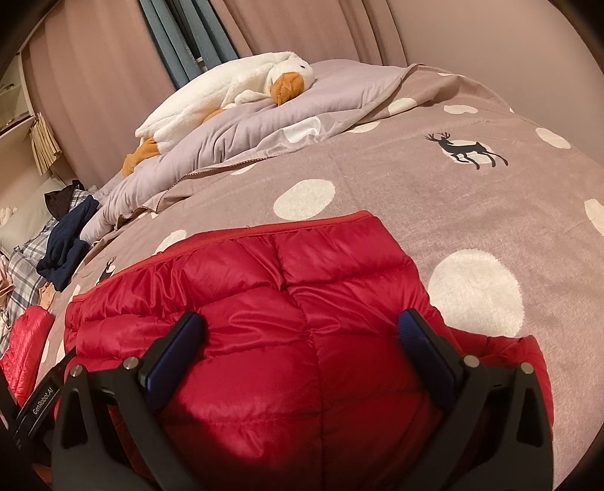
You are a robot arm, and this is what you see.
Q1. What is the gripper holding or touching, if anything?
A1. A red quilted puffer garment

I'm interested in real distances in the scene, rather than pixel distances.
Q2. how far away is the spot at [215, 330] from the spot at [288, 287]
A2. 44 millimeters

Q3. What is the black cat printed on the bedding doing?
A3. The black animal printed on the bedding is a deer with antlers, not a cat, and it appears to be running or leaping.

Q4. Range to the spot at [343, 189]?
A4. 224 millimeters

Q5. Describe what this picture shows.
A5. A two-fingered gripper is at a red quilted garment on a bed with spotted bedding, with a white and orange plush toy lying further back and curtains behind it.

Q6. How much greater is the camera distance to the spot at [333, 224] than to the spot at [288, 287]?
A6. 20 millimeters

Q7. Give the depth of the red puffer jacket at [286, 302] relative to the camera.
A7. 109 millimeters

